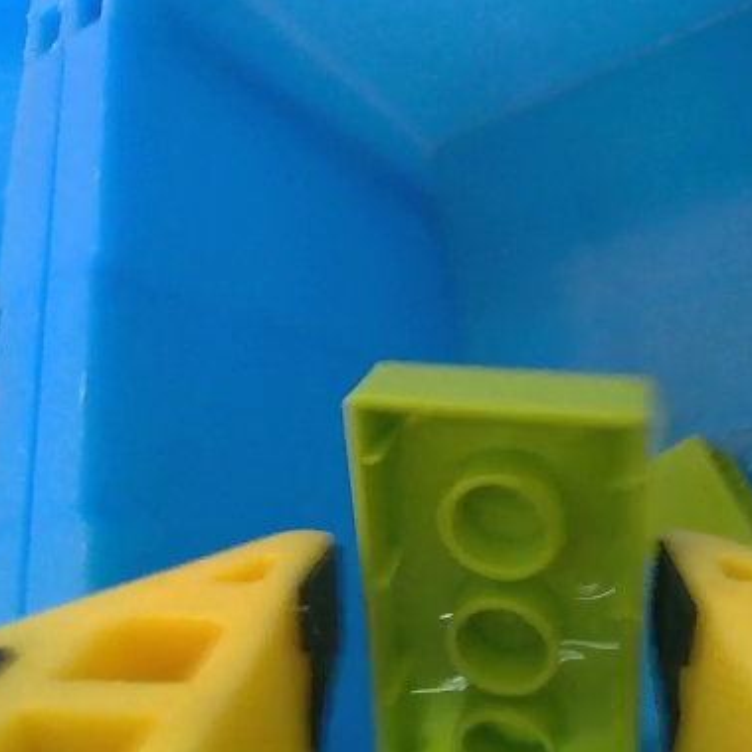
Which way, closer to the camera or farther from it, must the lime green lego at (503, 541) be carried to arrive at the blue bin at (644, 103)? Farther
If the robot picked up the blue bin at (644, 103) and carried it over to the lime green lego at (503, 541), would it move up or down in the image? Down
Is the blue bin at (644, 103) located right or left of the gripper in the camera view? Right
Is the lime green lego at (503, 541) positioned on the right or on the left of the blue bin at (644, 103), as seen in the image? Left
